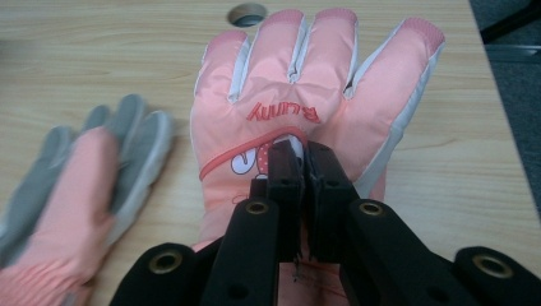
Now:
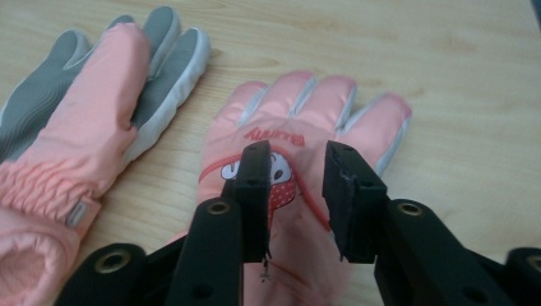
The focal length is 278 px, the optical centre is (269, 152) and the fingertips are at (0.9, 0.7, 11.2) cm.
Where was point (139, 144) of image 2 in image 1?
[118, 227]
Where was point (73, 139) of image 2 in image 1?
[58, 241]
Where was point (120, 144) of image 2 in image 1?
[97, 238]
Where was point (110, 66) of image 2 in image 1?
[82, 172]
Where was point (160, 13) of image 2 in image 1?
[127, 101]
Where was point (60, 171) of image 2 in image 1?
[50, 271]
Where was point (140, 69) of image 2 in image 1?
[109, 166]
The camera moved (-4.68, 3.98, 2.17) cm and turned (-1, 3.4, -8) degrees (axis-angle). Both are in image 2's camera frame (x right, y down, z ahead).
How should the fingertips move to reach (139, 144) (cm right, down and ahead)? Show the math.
Same point in image 1: (118, 227)
Lens distortion: small
With the camera's turn undone = (118, 227) rotated by (1, -3.4, 8) degrees = (88, 201)
Parallax in y = 201 - 144 = 57 px
Pixels from centre = 201 - 152 = 49 px
Depth = (focal length * move down - pixels from centre * move ahead) / parallax = (278 * 3.98 - 49 * 2.17) / 57 = (1106.44 - 106.33) / 57 = 1000.11 / 57 = 17.5 cm
Right of the camera = (x - centre x) * depth / focal length = (139 - 269) * 17.5 / 278 = -8.2 cm
Down from the camera = (y - centre y) * depth / focal length = (144 - 152) * 17.5 / 278 = -0.5 cm
From the fingertips = (right, down, depth) - fingertips = (-8.2, -0.5, 17.5) - (0.9, 0.7, 11.2) = (-9.1, -1.2, 6.3) cm
Is that point where the fingertips would close? no
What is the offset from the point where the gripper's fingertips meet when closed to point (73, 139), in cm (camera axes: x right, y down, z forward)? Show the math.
Same point in image 1: (58, 241)
Lens distortion: small
With the camera's turn undone = (58, 241) rotated by (1, -3.4, 8) degrees = (21, 207)
Parallax in y = 207 - 139 = 68 px
Pixels from centre = 207 - 152 = 55 px
Depth = (focal length * move down - pixels from centre * move ahead) / parallax = (278 * 3.98 - 55 * 2.17) / 68 = (1106.44 - 119.35) / 68 = 987.09 / 68 = 14.5 cm
Right of the camera = (x - centre x) * depth / focal length = (73 - 269) * 14.5 / 278 = -10.2 cm
Down from the camera = (y - centre y) * depth / focal length = (139 - 152) * 14.5 / 278 = -0.7 cm
From the fingertips = (right, down, depth) - fingertips = (-10.2, -0.7, 14.5) - (0.9, 0.7, 11.2) = (-11.1, -1.4, 3.3) cm
Is that point where the fingertips would close? no
